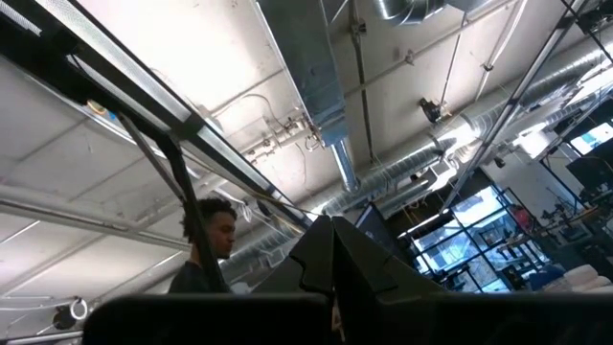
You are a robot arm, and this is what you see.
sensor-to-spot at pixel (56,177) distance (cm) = 226
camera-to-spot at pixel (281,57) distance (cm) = 181
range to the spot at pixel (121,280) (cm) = 375
